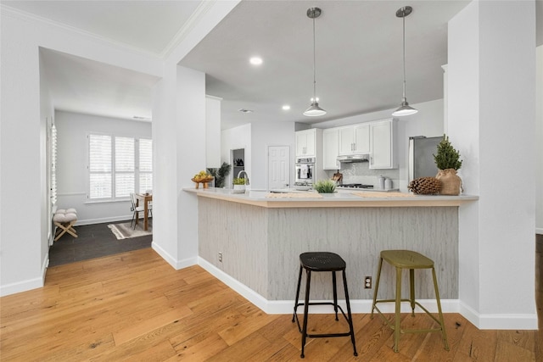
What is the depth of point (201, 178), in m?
3.275
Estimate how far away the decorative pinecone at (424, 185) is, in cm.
210.9
